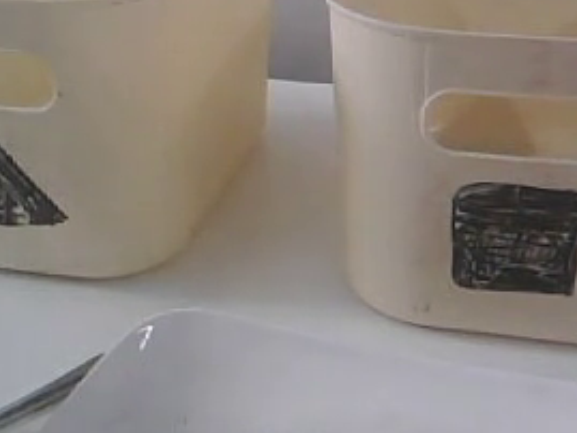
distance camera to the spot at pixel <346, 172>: 445 mm
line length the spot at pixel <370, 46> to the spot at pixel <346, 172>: 70 mm
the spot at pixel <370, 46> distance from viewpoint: 391 mm
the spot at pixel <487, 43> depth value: 371 mm
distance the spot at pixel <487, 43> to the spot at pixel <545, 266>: 103 mm
